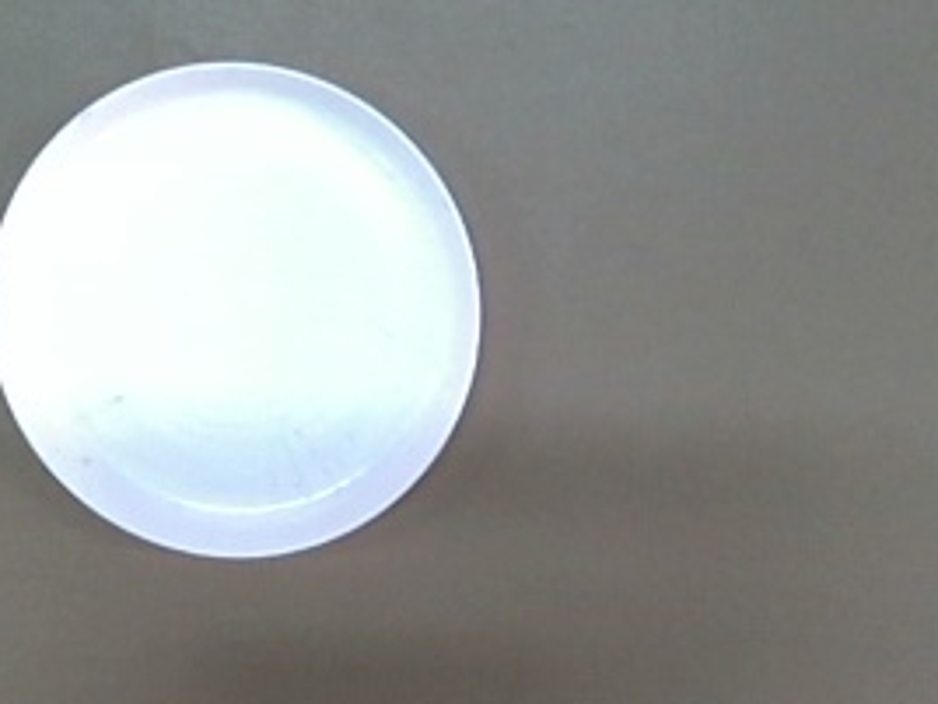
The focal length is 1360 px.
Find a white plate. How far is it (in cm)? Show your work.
Location: (236, 302)
Edges: (234, 64), (234, 555)
Span in pixels = 555 - 64 = 491 px
True span ~ 18.4 cm
Depth = focal length * true span / span in pixels = 1360 * 18.4 / 491 = 51.0 cm
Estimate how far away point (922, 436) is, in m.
0.535
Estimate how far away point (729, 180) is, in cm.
51.1
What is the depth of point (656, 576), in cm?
55.1
